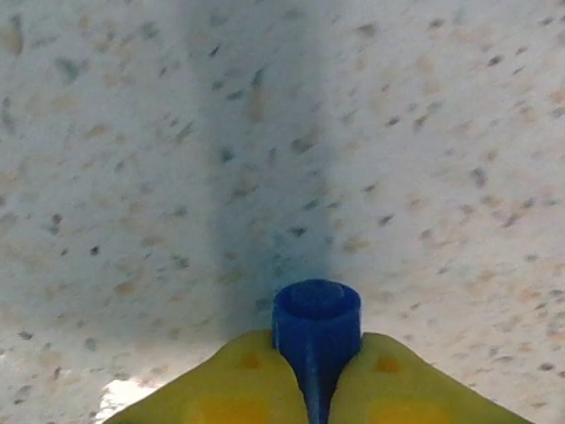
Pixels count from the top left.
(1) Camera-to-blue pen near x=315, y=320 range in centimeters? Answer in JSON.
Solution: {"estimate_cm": 8.2}
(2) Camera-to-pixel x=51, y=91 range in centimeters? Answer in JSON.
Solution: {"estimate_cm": 8.9}
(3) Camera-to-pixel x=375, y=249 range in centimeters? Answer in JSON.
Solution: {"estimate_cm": 10.4}
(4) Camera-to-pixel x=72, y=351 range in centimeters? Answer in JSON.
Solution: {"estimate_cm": 10.2}
